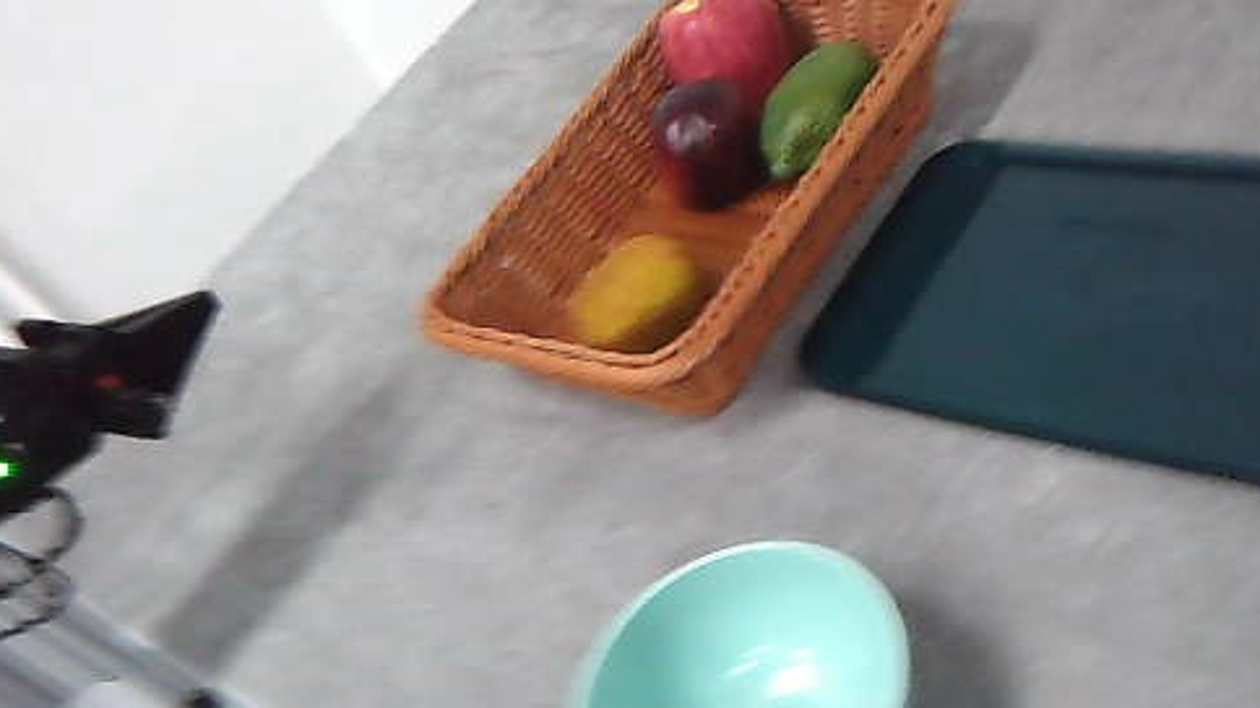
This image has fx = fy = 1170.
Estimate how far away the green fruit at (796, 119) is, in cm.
58.9
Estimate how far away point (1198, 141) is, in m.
0.54
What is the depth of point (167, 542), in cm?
67.4
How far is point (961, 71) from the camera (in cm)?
64.8
